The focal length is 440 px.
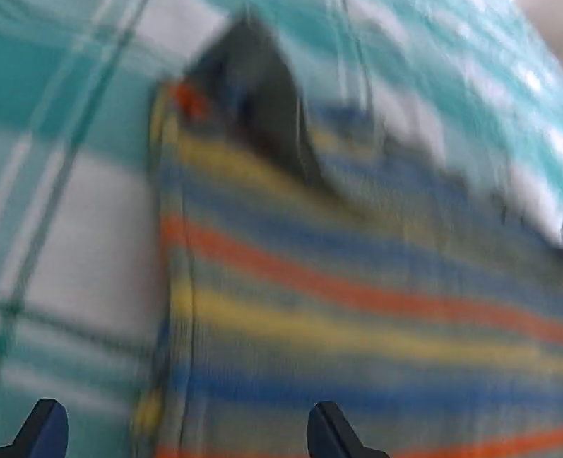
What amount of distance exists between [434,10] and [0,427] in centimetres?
69.6

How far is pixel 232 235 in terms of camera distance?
0.599ft

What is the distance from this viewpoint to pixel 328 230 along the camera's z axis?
0.700 ft

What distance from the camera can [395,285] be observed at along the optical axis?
218 millimetres

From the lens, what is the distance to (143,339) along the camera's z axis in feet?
0.462

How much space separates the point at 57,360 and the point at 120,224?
6.0cm

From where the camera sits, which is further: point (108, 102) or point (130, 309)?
point (108, 102)

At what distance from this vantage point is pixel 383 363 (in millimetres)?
187

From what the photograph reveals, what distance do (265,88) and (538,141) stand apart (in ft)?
1.367

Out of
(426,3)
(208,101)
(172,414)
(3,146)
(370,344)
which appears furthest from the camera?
(426,3)

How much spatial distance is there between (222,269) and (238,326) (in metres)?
0.024

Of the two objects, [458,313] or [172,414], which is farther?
[458,313]

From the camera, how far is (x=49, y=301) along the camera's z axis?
0.132 metres

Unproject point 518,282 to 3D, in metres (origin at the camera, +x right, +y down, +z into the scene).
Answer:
(0.179, 0.032, 0.290)

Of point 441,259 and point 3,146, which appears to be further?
point 441,259

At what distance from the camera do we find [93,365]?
0.421 ft

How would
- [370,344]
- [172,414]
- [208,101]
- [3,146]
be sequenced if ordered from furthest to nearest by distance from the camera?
[208,101]
[370,344]
[3,146]
[172,414]

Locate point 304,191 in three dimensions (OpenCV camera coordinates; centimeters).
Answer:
(1.2, -1.9, 21.9)

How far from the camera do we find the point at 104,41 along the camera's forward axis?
21.5cm

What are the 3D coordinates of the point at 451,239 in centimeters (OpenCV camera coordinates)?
(11.1, 0.3, 27.0)

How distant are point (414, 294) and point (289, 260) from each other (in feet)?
0.254

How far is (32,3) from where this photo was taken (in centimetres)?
20.4

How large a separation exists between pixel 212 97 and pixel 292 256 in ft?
0.300
